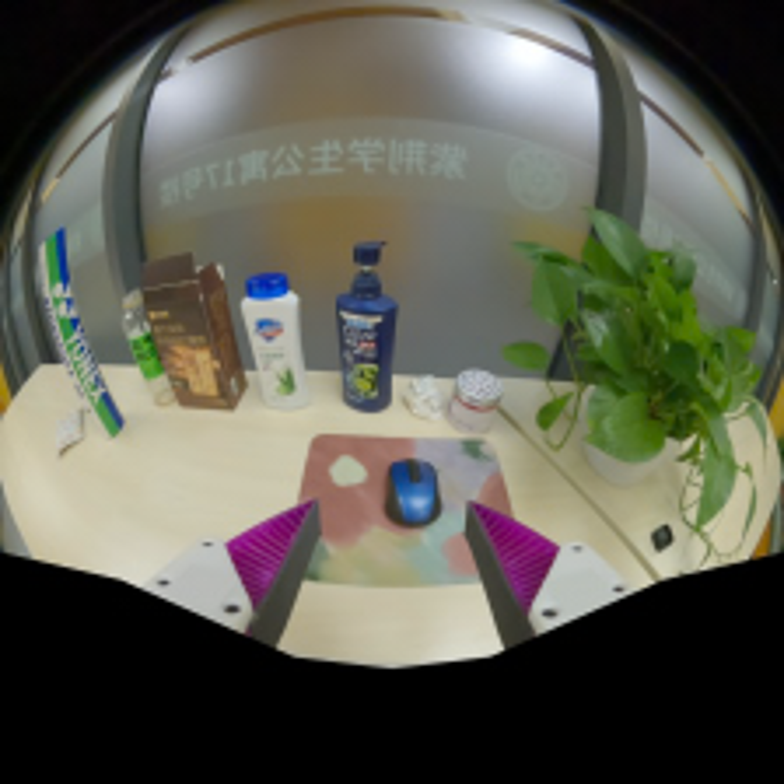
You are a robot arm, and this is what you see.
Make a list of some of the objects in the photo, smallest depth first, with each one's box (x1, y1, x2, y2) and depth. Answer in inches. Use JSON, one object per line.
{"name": "colorful mouse pad", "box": [301, 434, 511, 588], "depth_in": 11.8}
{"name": "blue computer mouse", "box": [385, 458, 441, 525], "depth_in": 12.2}
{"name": "brown box", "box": [140, 252, 248, 410], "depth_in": 12.6}
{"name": "green clear plastic bottle", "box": [122, 290, 175, 406], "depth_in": 13.6}
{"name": "white bottle with blue cap", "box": [242, 273, 308, 410], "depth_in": 13.8}
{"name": "dark blue pump bottle", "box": [336, 242, 399, 413], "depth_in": 14.2}
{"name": "small round jar", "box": [448, 368, 504, 434], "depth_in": 15.8}
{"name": "crumpled white paper", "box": [402, 374, 441, 420], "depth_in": 17.8}

